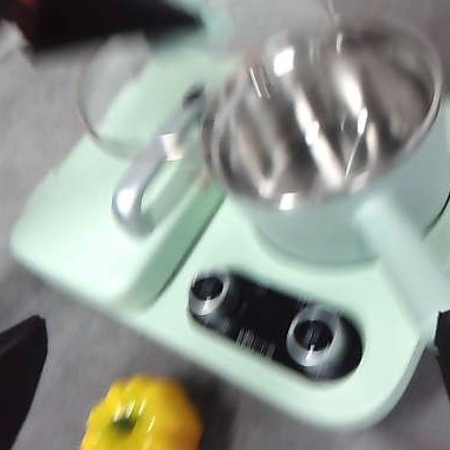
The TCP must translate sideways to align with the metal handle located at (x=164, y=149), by 5.7 cm left.
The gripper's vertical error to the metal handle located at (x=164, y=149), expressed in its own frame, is 3.3 cm down.
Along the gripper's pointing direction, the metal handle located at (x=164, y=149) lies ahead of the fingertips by 27.9 cm.
